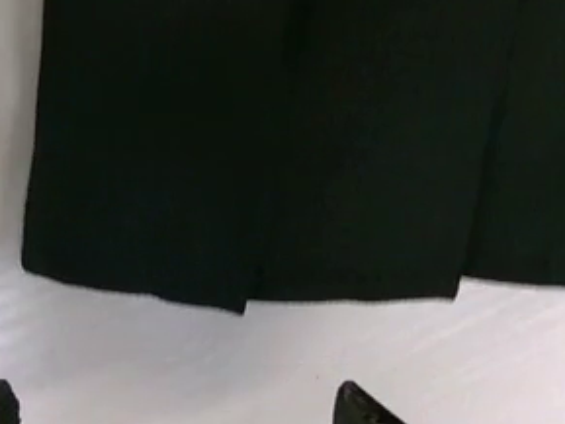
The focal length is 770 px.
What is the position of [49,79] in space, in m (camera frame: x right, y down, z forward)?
(-0.048, -0.027, 0.157)

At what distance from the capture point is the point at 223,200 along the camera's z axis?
17.0 cm

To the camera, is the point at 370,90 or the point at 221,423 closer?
the point at 370,90

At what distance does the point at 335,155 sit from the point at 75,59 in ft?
0.196

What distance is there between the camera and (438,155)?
0.183m

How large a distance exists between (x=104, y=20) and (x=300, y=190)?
0.184 ft

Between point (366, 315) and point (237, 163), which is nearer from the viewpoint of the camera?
point (237, 163)

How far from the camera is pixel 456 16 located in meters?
0.173

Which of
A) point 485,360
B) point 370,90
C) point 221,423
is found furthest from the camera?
point 485,360

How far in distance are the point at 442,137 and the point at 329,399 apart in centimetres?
8.8

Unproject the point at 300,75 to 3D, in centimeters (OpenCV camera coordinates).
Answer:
(0.3, -2.8, 16.7)

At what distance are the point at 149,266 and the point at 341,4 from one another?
0.069 metres

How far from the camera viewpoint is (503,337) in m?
0.246

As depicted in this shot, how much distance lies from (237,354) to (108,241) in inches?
2.24

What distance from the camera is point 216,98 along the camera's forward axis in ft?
0.531

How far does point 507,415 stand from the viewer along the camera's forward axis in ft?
0.856

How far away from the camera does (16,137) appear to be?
0.540ft

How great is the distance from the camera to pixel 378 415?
122 mm

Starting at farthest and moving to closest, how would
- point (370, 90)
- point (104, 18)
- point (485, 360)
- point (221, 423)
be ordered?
1. point (485, 360)
2. point (221, 423)
3. point (370, 90)
4. point (104, 18)

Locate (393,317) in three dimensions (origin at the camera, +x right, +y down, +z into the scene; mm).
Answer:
(32, 31, 225)

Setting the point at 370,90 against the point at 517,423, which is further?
the point at 517,423

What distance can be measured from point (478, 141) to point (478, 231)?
1.01 inches

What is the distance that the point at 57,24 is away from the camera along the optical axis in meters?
0.153
